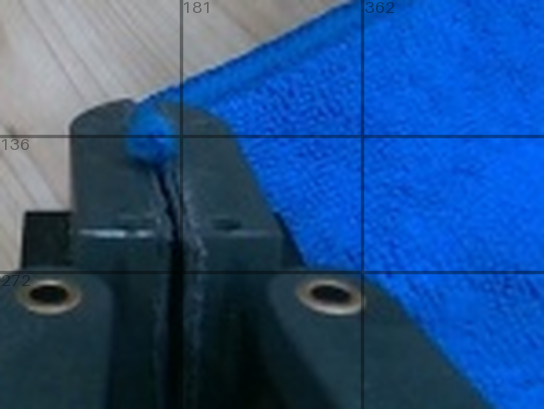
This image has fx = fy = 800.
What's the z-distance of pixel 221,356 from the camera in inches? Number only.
3.2
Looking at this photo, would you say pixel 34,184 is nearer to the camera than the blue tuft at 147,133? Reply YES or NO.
NO
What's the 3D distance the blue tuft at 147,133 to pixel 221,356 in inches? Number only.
1.1
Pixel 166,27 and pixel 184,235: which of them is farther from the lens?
pixel 166,27
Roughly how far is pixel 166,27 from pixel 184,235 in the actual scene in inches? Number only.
5.2
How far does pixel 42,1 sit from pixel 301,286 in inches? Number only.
6.0
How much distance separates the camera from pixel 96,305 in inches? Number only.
2.7
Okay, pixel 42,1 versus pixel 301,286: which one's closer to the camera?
pixel 301,286
